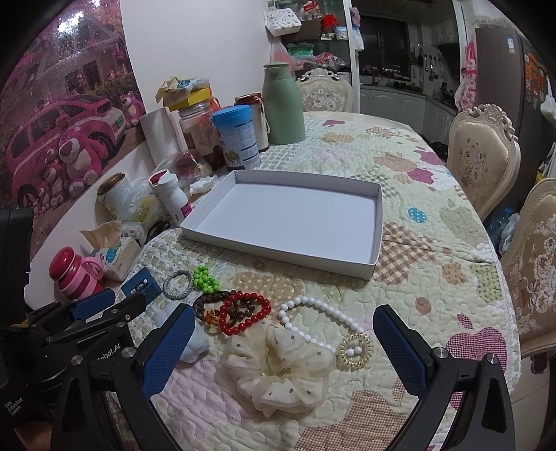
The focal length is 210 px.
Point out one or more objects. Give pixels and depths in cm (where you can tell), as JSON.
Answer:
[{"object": "red bead bracelet", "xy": [245, 312]}, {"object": "white pearl necklace", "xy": [315, 312]}, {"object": "cream scrunchie", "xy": [278, 364], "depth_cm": 20.0}, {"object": "white shallow tray", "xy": [278, 252], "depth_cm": 30.2}]

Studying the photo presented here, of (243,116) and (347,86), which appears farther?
(347,86)

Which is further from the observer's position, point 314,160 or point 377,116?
point 377,116

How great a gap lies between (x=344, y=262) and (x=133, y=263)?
0.397 m

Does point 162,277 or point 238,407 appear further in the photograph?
point 162,277

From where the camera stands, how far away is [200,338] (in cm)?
23.4

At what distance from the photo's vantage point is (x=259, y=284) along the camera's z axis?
0.302 m

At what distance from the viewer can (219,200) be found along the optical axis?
459mm

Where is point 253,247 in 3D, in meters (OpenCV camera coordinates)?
(-0.038, 0.002, 0.315)

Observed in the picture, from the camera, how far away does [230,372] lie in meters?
0.199

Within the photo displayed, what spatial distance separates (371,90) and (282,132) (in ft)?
9.872

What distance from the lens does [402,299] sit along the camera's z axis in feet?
0.815

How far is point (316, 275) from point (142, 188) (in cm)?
42.2

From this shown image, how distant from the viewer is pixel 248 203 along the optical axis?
0.438m

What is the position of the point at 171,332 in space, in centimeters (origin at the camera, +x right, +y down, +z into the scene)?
(-5.1, 4.1, 8.6)

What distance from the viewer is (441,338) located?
198 mm

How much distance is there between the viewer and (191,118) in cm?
47.8

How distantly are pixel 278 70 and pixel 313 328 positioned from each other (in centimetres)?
67.2
